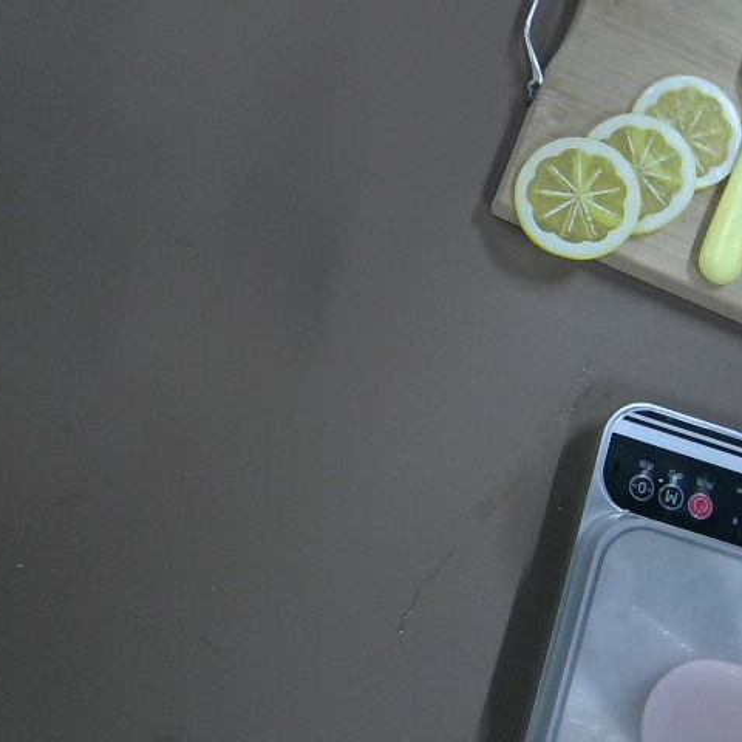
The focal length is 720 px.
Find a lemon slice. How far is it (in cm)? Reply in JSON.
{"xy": [577, 194], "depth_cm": 33.4}
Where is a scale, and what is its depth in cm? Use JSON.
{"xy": [721, 547], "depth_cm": 31.2}
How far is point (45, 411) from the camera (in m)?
0.321
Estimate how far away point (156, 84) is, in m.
0.344
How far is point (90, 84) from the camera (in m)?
0.341
